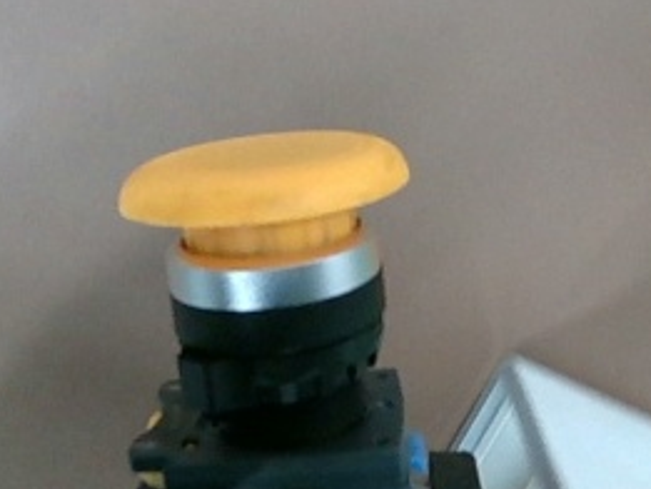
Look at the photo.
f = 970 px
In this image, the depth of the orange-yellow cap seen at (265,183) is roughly 0.124 m.
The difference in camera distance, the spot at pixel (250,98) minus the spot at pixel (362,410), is 0.310 m.
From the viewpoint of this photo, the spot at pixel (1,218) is 0.471 m away.
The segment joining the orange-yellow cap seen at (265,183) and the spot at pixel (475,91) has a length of 0.334 m.
